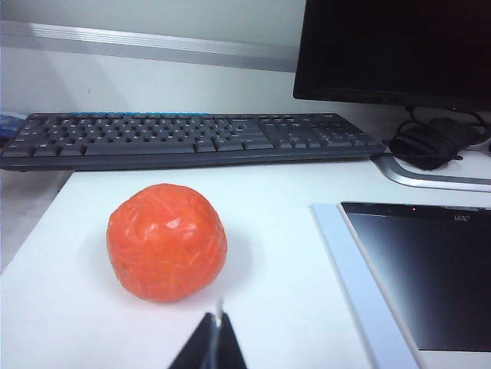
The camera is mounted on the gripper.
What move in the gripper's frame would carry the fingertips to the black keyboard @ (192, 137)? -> Left: 0.065 metres, then down: 0.072 metres, then forward: 0.324 metres
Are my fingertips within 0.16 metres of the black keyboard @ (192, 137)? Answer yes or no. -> No
